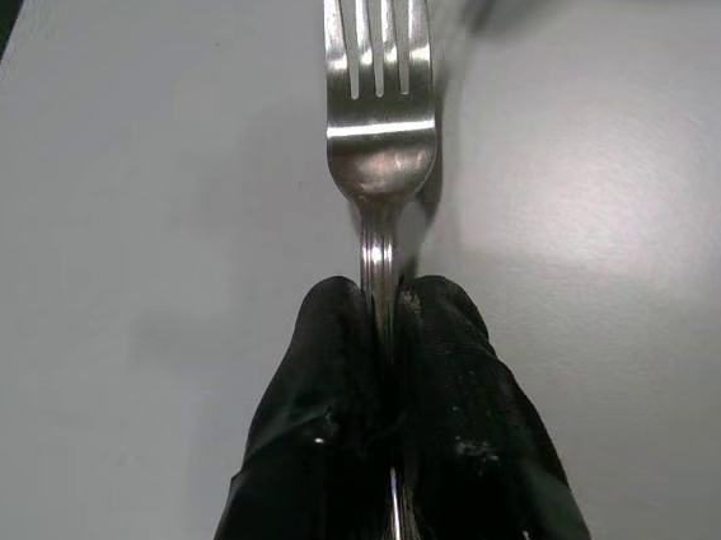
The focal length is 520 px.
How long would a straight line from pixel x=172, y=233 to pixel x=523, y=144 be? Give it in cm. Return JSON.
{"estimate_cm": 10.1}

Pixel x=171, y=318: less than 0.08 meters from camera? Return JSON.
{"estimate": false}

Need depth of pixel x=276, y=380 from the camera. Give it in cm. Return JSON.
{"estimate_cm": 7.2}

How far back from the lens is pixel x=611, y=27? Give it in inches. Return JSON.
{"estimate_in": 4.5}

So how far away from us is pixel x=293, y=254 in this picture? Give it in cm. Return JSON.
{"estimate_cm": 12.7}

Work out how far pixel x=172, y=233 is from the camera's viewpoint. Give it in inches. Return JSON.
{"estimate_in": 6.0}

